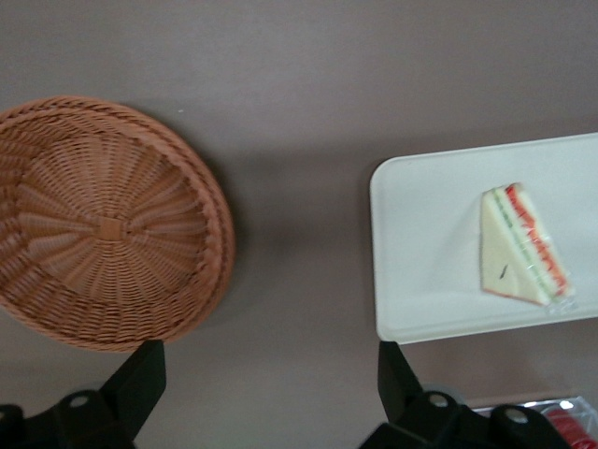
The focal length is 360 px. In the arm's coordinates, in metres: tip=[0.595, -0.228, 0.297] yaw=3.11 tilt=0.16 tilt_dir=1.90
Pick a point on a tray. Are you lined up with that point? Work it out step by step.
Tray: at (420, 282)
Going straight down, the gripper lands at: (276, 198)
Offset right in the image ≈ 0.194 m
Offset up in the image ≈ -0.121 m
Image right, in the arm's axes = (cos(yaw), sin(yaw)) = (cos(3.11), sin(3.11)) = (-1.000, 0.032)
Image up, in the arm's axes = (-sin(yaw), cos(yaw)) = (-0.032, -1.000)
Move = offset right × image right + offset up × image up = 0.194 × (-1.000, 0.032) + (-0.121) × (-0.032, -1.000) = (-0.190, 0.127) m
Goal = tip + move = (0.595, -0.228) + (-0.190, 0.127) = (0.405, -0.101) m
Distance to move = √((-0.190)² + 0.127²) = 0.229 m
Lined up (within 0.02 m)? 0.229 ≥ 0.02, so no
